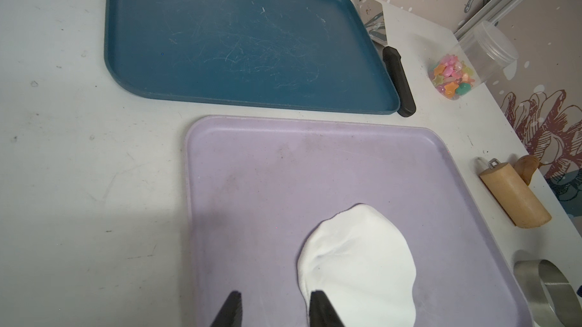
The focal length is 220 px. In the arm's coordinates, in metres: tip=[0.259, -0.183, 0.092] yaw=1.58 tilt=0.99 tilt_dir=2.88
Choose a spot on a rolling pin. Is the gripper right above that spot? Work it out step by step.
Rolling pin: at (528, 214)
Where the gripper would land: (236, 296)
Gap right in the image ≈ 0.416 m
Gap up in the image ≈ 0.097 m
Image right, in the arm's axes = (cos(yaw), sin(yaw)) = (cos(1.58), sin(1.58)) = (-0.009, 1.000)
Image up, in the arm's axes = (-sin(yaw), cos(yaw)) = (-1.000, -0.009)
Move = gap right · image right + gap up · image up = 0.416 · (-0.009, 1.000) + 0.097 · (-1.000, -0.009) = (-0.101, 0.415) m
New position = tip + move = (0.259, -0.183) + (-0.101, 0.415) = (0.158, 0.232) m
Distance to move = √((-0.101)² + 0.415²) = 0.427 m
Lined up (within 0.02 m)? 0.427 ≥ 0.02, so no
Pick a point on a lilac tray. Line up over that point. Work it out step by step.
Lilac tray: at (276, 174)
Where the gripper would land: (236, 296)
Gap right in the image ≈ 0.032 m
Gap up in the image ≈ 0.101 m
Image right, in the arm's axes = (cos(yaw), sin(yaw)) = (cos(1.58), sin(1.58)) = (-0.009, 1.000)
Image up, in the arm's axes = (-sin(yaw), cos(yaw)) = (-1.000, -0.009)
Move = gap right · image right + gap up · image up = 0.032 · (-0.009, 1.000) + 0.101 · (-1.000, -0.009) = (-0.101, 0.031) m
New position = tip + move = (0.259, -0.183) + (-0.101, 0.031) = (0.158, -0.152) m
Distance to move = √((-0.101)² + 0.031²) = 0.106 m
Lined up before moving (within 0.02 m)? 0.106 ≥ 0.02, so no
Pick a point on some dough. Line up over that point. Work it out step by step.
Dough: at (355, 262)
Where the gripper would land: (236, 296)
Gap right in the image ≈ 0.111 m
Gap up in the image ≈ 0.026 m
Image right, in the arm's axes = (cos(yaw), sin(yaw)) = (cos(1.58), sin(1.58)) = (-0.009, 1.000)
Image up, in the arm's axes = (-sin(yaw), cos(yaw)) = (-1.000, -0.009)
Move = gap right · image right + gap up · image up = 0.111 · (-0.009, 1.000) + 0.026 · (-1.000, -0.009) = (-0.027, 0.111) m
New position = tip + move = (0.259, -0.183) + (-0.027, 0.111) = (0.232, -0.072) m
Distance to move = √((-0.027)² + 0.111²) = 0.114 m
Lined up before moving (within 0.02 m)? 0.114 ≥ 0.02, so no
